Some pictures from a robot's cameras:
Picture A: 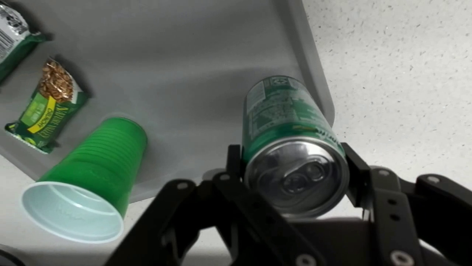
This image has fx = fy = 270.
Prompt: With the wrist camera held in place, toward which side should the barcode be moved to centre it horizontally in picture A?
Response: Right

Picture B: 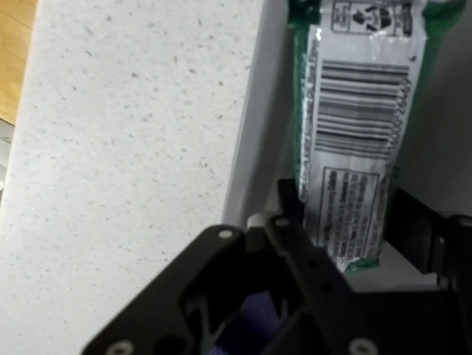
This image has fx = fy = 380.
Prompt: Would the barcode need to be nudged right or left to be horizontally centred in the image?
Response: Left

